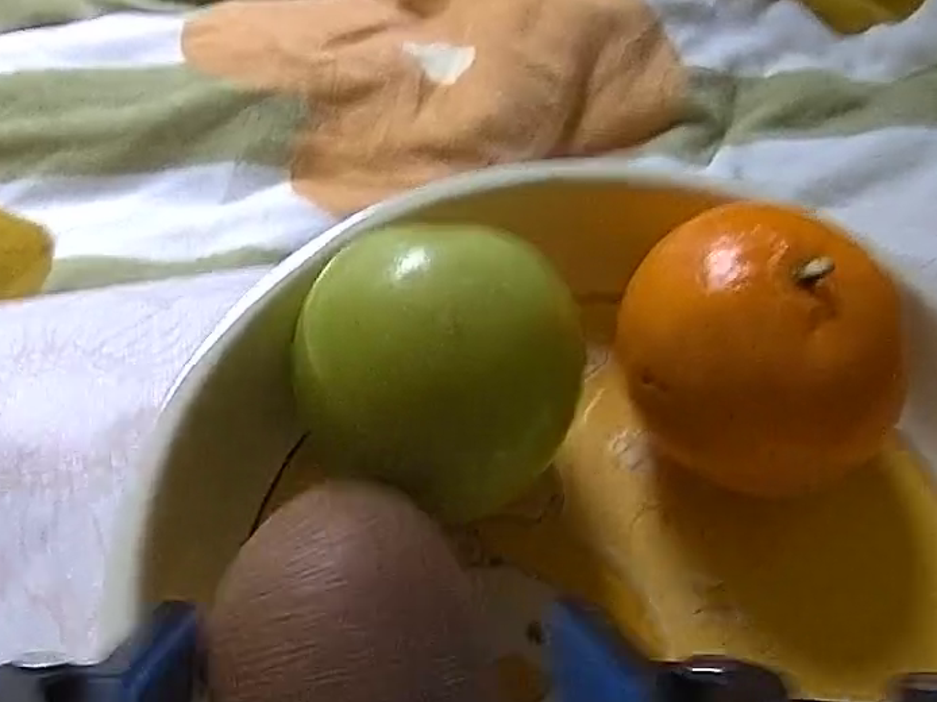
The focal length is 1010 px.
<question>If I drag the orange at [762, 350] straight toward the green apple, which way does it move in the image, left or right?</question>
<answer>left</answer>
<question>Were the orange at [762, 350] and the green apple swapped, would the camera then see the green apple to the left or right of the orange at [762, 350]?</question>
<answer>right</answer>
